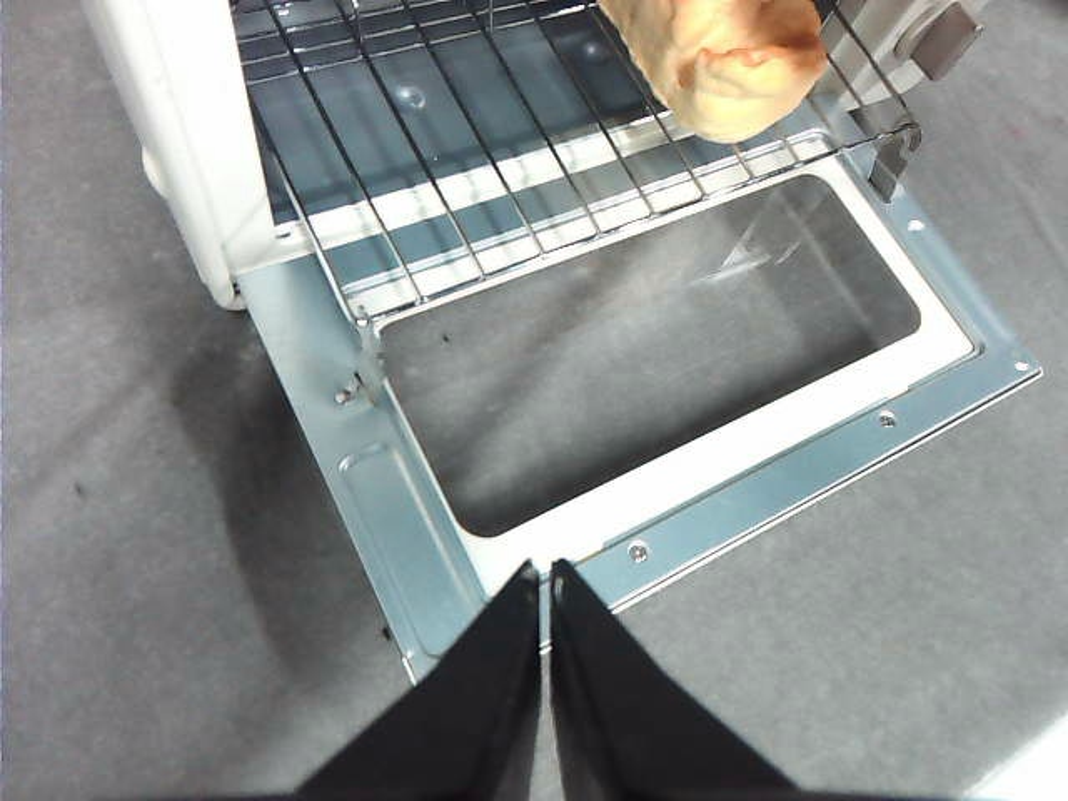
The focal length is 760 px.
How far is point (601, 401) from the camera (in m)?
0.328
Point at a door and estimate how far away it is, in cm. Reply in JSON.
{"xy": [399, 534], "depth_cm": 24.5}
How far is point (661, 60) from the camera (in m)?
0.279
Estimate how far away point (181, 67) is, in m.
0.179
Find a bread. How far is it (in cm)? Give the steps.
Position in the image: (720, 60)
Opposite edges: (643, 72), (823, 72)
Apparent span = 823 − 643 = 180 px
True span ≈ 6.5 cm
Depth = focal length × true span ÷ apparent span = 760 × 6.5 ÷ 180 = 27.4 cm
